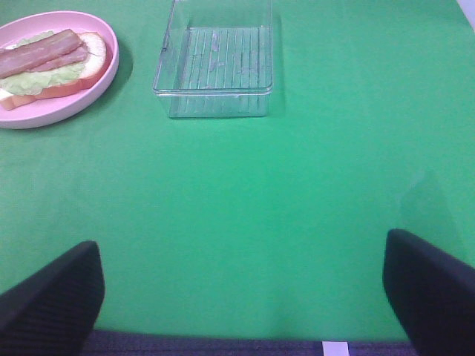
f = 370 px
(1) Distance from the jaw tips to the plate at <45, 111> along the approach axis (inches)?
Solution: 13.9 inches
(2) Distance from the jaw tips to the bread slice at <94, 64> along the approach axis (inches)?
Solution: 15.2 inches
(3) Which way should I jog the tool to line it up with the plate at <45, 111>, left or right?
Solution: left
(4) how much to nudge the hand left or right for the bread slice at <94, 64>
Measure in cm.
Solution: left 17.2 centimeters
